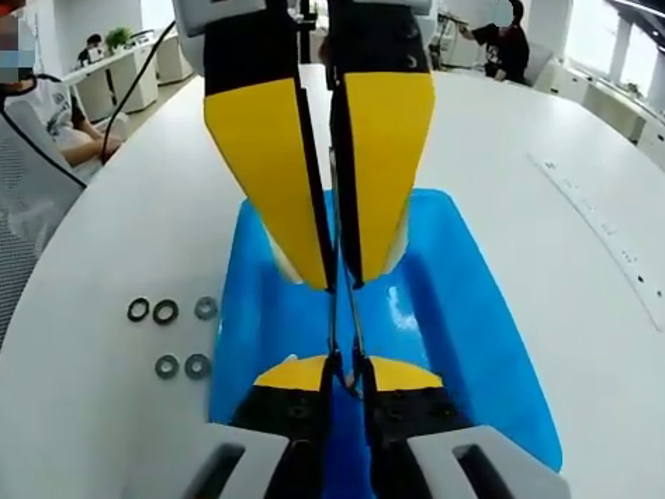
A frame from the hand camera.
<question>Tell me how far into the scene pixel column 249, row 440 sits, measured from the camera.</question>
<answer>Looks like 5.6 cm.</answer>
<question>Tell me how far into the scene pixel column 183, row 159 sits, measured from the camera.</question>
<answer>Looks like 29.9 cm.</answer>
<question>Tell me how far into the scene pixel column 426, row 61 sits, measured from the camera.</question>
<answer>Looks like 5.7 cm.</answer>
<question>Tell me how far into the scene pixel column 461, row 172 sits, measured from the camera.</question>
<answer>Looks like 28.5 cm.</answer>
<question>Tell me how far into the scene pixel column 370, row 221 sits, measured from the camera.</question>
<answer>Looks like 6.5 cm.</answer>
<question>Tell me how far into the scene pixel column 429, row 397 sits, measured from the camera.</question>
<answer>Looks like 7.6 cm.</answer>
